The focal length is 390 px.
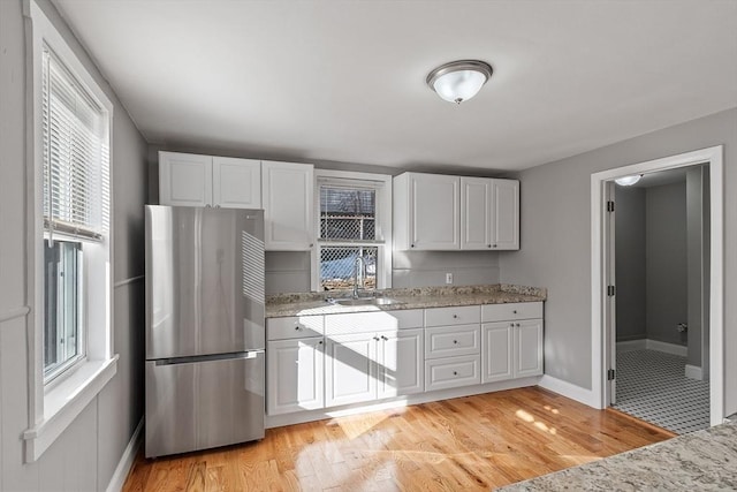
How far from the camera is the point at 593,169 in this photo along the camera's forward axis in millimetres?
3473

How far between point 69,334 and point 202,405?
112cm

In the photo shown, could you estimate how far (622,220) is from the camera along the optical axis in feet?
18.1

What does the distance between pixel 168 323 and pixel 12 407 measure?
1.52m

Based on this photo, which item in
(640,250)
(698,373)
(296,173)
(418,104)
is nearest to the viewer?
(418,104)

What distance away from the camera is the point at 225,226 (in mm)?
2734

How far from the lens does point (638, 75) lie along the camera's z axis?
6.72ft

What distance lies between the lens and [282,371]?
3.03 m

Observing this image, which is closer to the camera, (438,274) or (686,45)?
(686,45)

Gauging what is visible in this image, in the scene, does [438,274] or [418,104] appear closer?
[418,104]

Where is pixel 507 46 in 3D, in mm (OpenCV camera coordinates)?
(627, -900, 1754)

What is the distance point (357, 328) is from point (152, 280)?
1584mm

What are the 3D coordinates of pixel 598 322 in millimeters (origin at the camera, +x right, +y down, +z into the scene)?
(2017, 667, 3408)

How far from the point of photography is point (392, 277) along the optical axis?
13.5 ft

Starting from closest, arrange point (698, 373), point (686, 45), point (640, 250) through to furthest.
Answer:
point (686, 45)
point (698, 373)
point (640, 250)

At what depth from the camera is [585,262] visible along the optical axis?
3.54m

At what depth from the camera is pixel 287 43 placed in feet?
5.65

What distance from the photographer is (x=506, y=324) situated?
383 centimetres

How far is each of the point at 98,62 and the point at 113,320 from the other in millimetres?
1304

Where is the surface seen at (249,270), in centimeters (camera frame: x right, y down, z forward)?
(-86, 17, 280)

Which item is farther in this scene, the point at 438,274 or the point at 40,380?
the point at 438,274

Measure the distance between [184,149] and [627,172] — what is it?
3714mm

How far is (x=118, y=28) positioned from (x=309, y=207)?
2.03 meters
